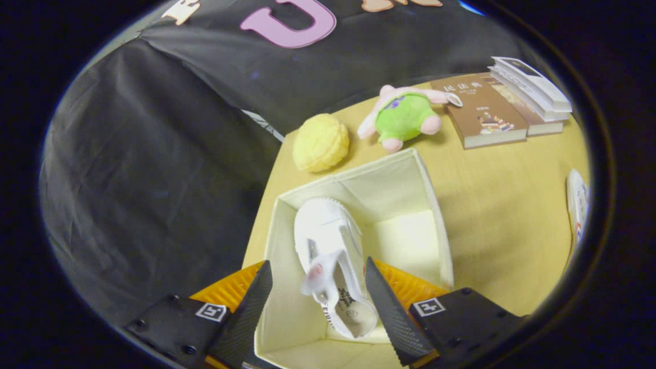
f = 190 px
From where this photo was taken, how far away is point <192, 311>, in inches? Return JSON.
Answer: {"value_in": 1.9}
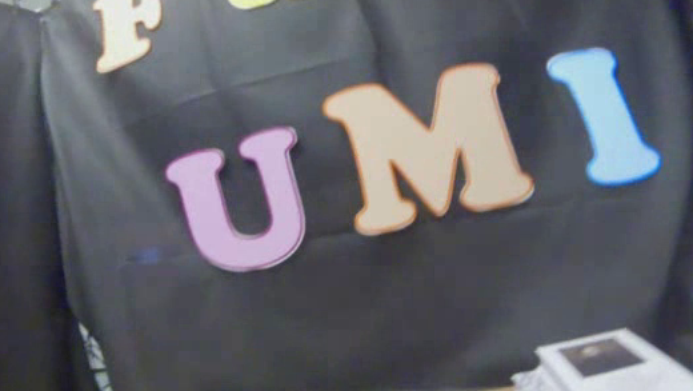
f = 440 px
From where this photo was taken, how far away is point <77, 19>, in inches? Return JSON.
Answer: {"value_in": 40.8}
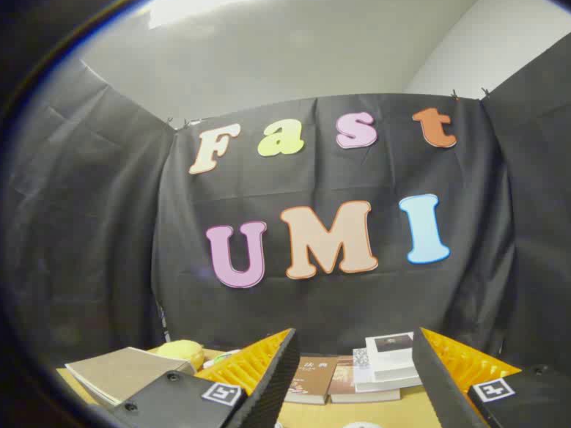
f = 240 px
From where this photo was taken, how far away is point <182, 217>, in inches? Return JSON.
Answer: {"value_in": 45.5}
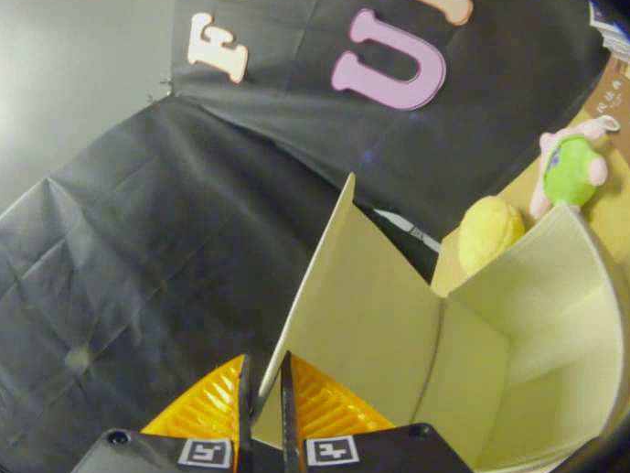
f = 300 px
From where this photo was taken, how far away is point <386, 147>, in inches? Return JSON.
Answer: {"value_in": 35.3}
